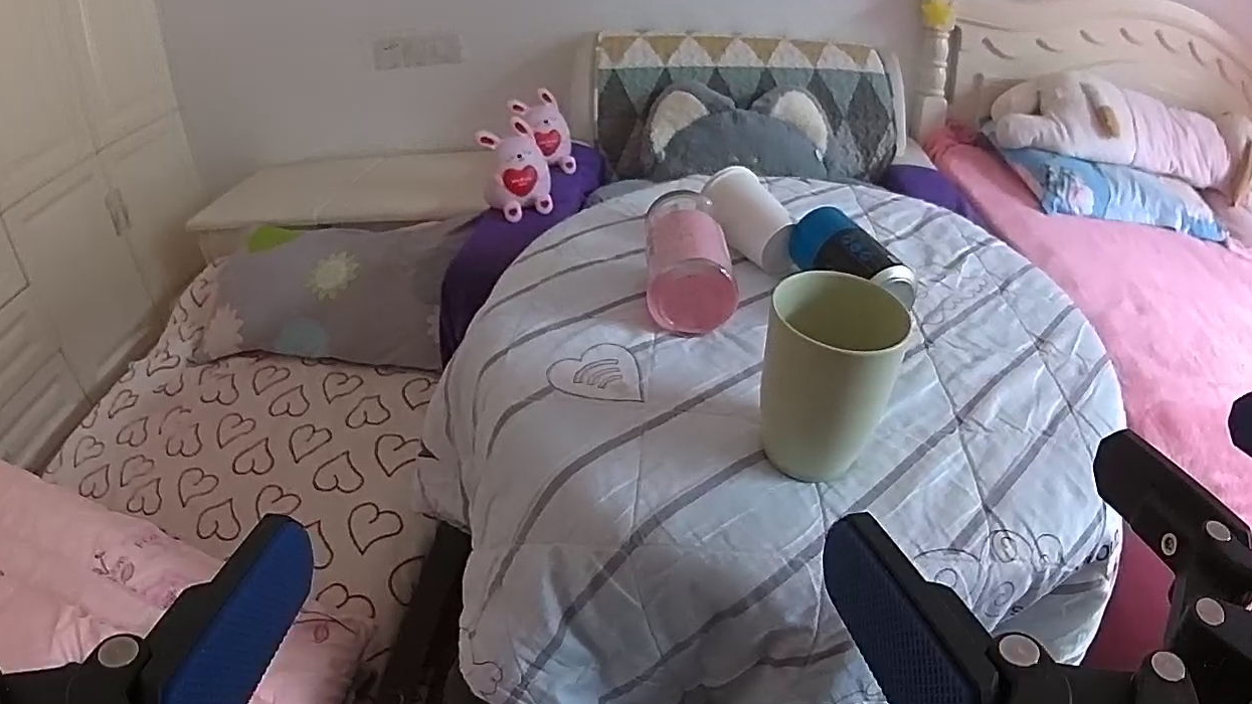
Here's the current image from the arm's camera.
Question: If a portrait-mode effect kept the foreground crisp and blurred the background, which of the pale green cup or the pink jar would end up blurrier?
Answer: The pink jar.

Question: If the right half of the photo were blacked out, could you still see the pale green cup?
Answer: No.

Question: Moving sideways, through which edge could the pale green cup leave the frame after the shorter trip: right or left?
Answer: Right.

